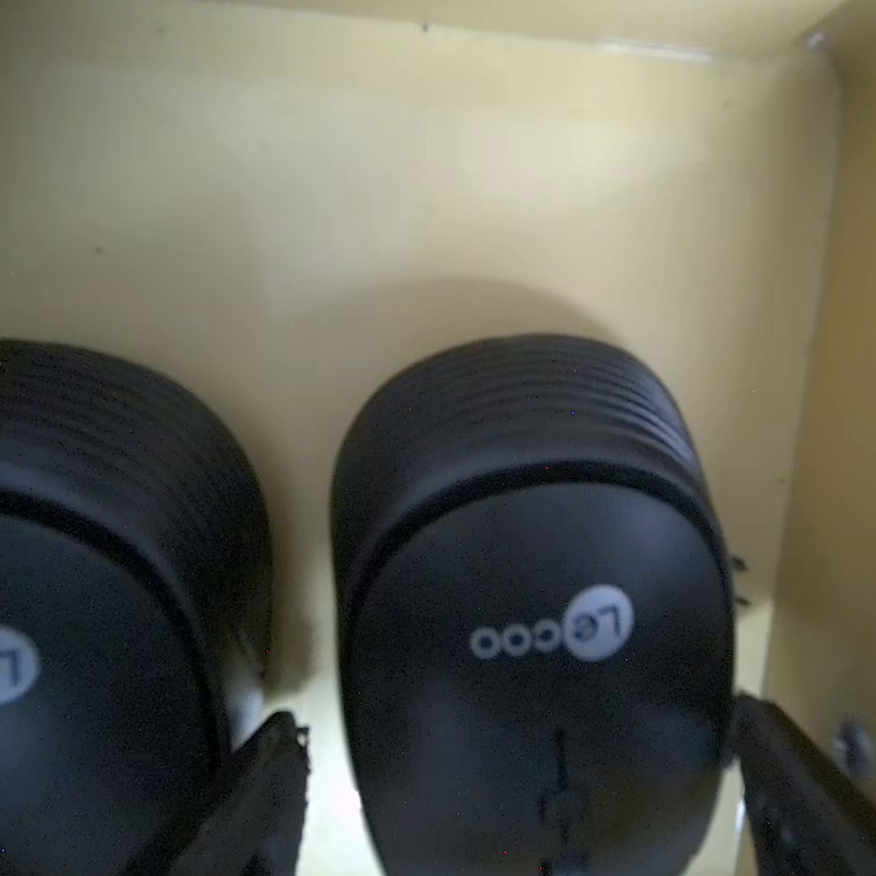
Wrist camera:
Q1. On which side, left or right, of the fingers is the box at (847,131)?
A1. Right

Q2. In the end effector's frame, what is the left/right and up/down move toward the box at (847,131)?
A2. 5.1 cm right, then 8.1 cm up

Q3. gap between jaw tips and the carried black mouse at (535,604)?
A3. About 3.0 cm

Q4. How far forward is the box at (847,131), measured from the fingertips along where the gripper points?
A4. About 3.8 cm

